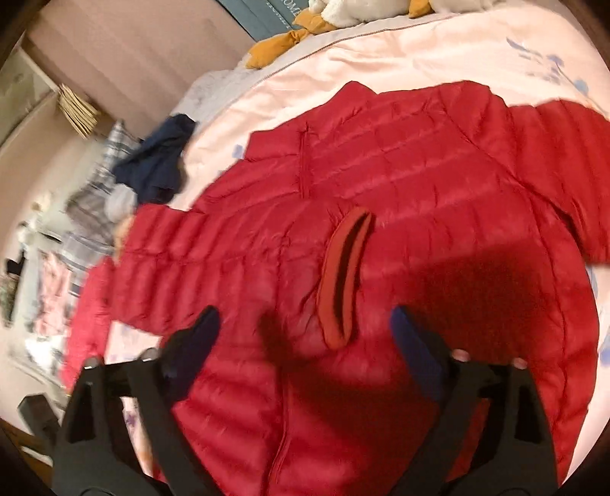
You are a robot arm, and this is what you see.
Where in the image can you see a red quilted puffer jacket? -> 400,183
